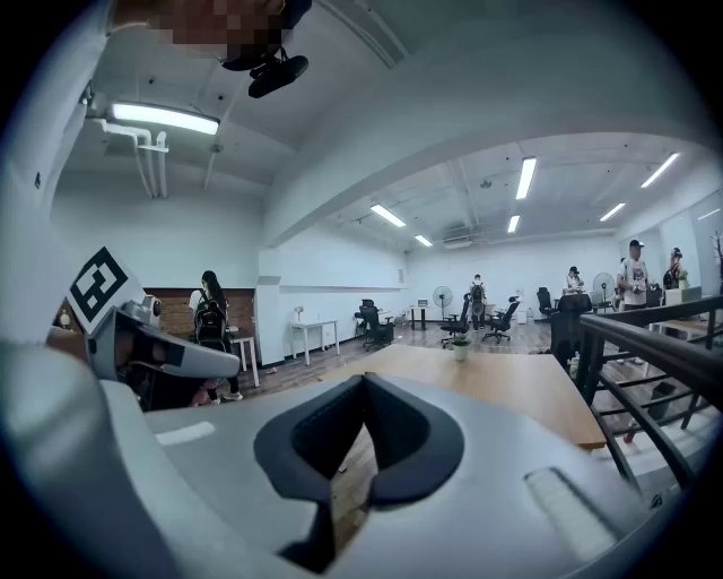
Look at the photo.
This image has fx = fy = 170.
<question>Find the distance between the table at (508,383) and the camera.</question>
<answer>Approximately 1.8 ft.</answer>
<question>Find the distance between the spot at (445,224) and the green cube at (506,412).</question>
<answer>I don't see any green cube in this image.</answer>
